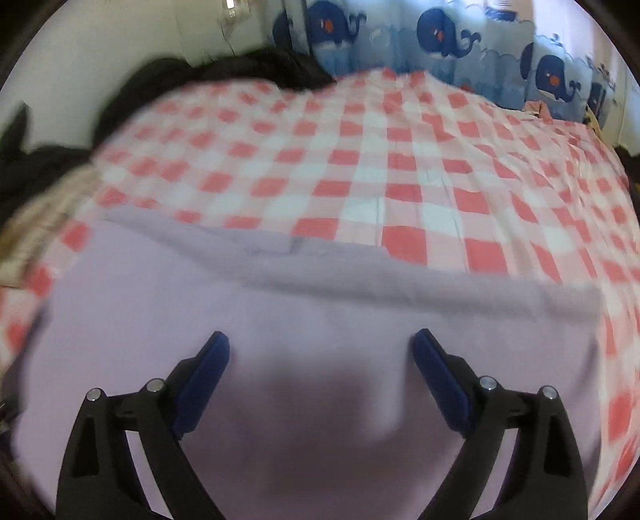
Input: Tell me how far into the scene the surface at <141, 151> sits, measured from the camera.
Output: 17.1 inches
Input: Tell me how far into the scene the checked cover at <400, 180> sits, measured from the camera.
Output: 14.5 inches
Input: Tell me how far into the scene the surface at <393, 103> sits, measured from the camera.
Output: 21.4 inches
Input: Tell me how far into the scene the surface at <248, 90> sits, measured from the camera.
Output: 23.4 inches
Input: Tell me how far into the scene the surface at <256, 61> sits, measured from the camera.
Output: 23.5 inches
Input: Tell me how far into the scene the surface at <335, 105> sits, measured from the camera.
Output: 22.3 inches
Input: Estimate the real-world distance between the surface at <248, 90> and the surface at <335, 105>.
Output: 11.3 inches
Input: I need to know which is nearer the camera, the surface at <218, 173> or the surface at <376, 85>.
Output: the surface at <218, 173>
